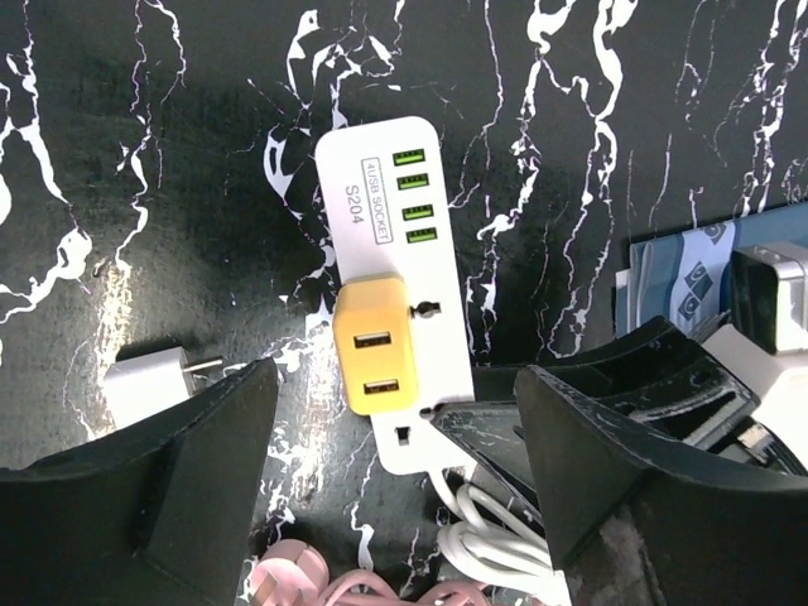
Lateral shift needed to align the end effector with the yellow plug?
Something like 0.009 m to the left.
how far forward along the approach axis is the white socket strip @ (366, 202) relative to the finger tips
0.079 m or so.
Checking alignment with the white socket strip @ (366, 202): does the arm go left or right?
Left.
Give the along-axis distance from the fingertip plane to the yellow plug.
Close to 0.022 m.
